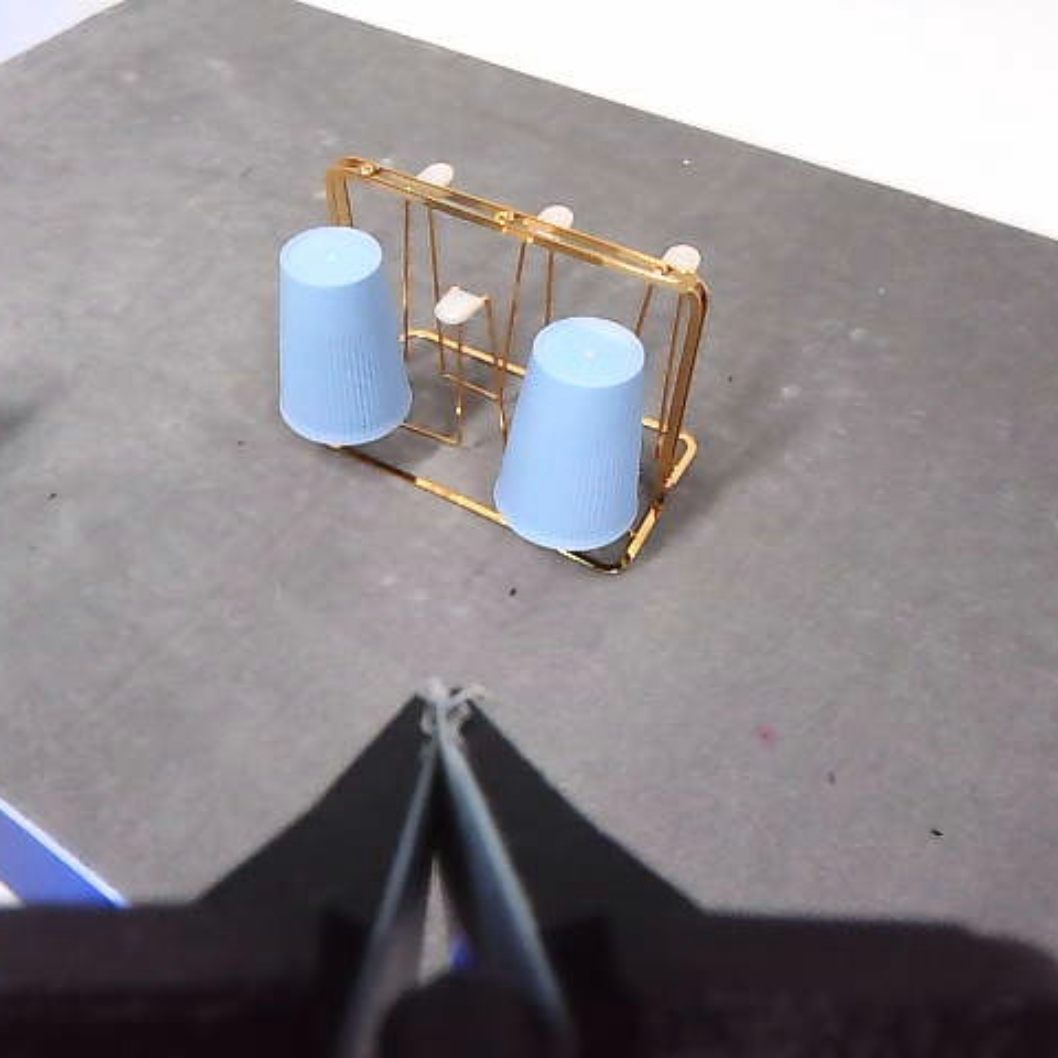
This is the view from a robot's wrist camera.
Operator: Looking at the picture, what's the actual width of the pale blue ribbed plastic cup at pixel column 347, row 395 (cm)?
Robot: That'd be about 6.4 cm.
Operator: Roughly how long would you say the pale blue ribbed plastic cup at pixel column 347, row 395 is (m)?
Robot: Around 0.121 m long.
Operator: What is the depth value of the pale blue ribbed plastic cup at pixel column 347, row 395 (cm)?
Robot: 55.7 cm.
